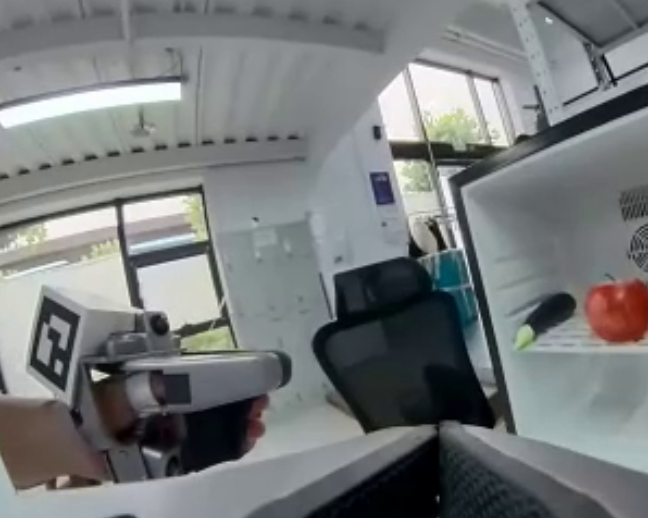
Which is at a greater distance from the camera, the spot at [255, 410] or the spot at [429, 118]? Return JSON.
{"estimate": "spot at [429, 118]"}
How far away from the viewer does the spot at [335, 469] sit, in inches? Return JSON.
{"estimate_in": 3.0}
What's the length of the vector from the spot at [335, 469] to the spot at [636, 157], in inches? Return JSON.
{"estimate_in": 19.7}
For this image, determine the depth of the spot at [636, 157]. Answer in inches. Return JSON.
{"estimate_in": 11.7}
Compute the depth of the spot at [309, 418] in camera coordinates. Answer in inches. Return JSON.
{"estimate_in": 115.0}
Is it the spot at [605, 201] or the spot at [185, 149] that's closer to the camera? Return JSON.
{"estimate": "spot at [605, 201]"}
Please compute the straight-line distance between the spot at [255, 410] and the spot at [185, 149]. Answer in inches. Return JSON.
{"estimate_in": 149.5}
